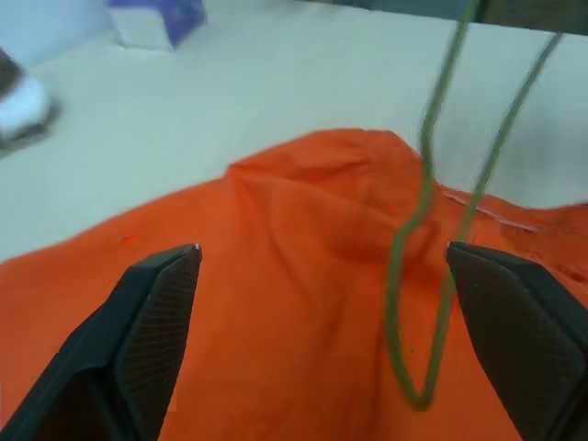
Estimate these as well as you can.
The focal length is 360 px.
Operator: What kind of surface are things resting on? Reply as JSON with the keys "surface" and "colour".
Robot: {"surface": "flat, smooth surface", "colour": "pale, whitish"}
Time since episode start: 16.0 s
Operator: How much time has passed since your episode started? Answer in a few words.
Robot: 16.0 s
Operator: How far is the fabric located at <277, 275> from where the picture was taken (millimeters)?
Robot: 237 mm
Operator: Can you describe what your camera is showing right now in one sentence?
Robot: Two dark gripper fingers are held over a crumpled orange-red cloth on a pale surface, with a green cord looping down between them and a few blurry objects behind.
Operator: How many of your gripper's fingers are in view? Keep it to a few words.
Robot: Two fingers
